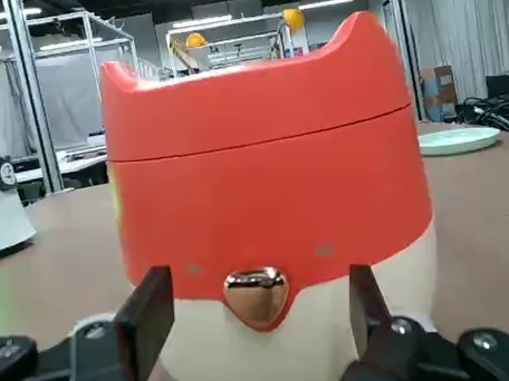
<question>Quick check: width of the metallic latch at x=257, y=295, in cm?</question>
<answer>2.5 centimetres</answer>
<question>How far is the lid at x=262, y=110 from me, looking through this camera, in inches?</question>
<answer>6.7 inches</answer>
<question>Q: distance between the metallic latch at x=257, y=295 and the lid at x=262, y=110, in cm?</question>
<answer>7.3 centimetres</answer>
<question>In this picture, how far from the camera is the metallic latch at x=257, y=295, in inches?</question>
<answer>6.7 inches</answer>
